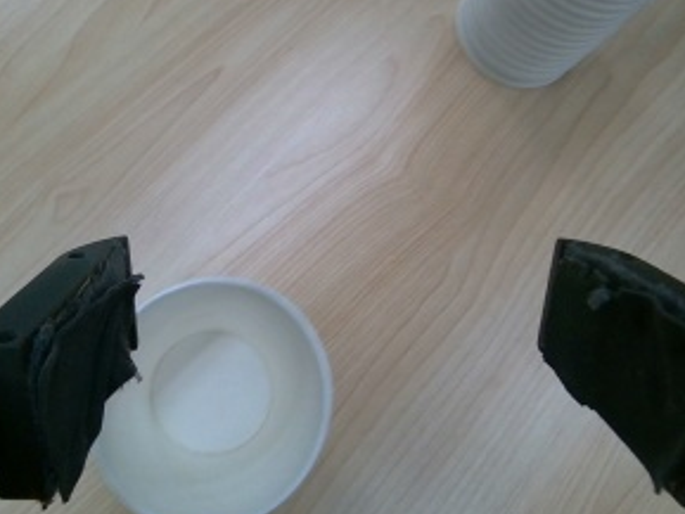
Query: How far from the camera would you say the empty cup at 212,420 is? Answer in a sentence.
Result: The z-distance from the camera to the empty cup at 212,420 is 221 millimetres.
Query: Less than 90 millimetres between the lens and the spot at 46,429?
Result: Yes
Query: Who is nearer to the camera, the spot at 197,370 or the spot at 266,24? Answer in a sentence.
Result: Measured from the camera, the closer of the spot at 197,370 and the spot at 266,24 is the spot at 197,370.
Query: Let me know the depth of the spot at 463,240. Answer in a sentence.
Result: The spot at 463,240 lies at roughly 270 millimetres from the camera.
Query: Of the spot at 439,342 and the spot at 605,309, which sits deeper in the scene? Answer in a sentence.
Result: From the camera's viewpoint, the farther of the spot at 439,342 and the spot at 605,309 is the spot at 439,342.
Query: I'm wondering how far the spot at 439,342 is from the empty cup at 212,420. Answer in a sentence.
Result: A straight line from the empty cup at 212,420 to the spot at 439,342 would be 113 millimetres long.
